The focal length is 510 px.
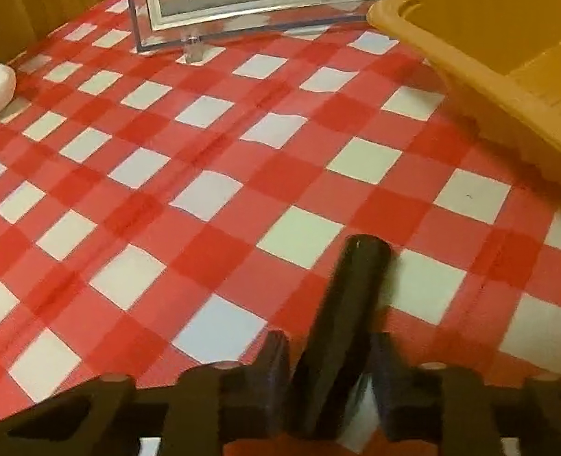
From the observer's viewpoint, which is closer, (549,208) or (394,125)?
(549,208)

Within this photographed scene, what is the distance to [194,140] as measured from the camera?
0.269 meters

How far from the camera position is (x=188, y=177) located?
0.249 meters

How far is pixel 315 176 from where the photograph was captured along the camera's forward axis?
23.3 cm

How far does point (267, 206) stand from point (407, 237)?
0.063 metres

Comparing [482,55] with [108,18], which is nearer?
[482,55]

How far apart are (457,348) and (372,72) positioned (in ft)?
0.592

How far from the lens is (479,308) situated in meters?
0.170

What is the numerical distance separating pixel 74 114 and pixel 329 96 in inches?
6.71

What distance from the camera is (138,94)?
318 millimetres

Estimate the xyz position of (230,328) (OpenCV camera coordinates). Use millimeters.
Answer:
(-19, 36, 185)

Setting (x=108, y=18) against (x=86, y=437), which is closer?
(x=86, y=437)

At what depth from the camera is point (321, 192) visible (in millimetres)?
225

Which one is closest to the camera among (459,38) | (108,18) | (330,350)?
(330,350)

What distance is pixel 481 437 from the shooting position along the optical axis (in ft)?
0.233

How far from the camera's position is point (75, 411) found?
0.083m

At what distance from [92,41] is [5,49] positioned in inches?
3.99

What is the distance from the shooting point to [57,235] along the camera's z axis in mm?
239

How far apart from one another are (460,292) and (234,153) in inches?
5.20

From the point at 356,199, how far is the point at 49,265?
0.477ft

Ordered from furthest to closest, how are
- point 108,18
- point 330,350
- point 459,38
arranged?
1. point 108,18
2. point 459,38
3. point 330,350

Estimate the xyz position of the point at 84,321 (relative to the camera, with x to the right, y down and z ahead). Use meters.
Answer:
(-0.081, 0.038, 0.199)

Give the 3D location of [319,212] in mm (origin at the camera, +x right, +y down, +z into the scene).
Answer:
(17, -6, 217)
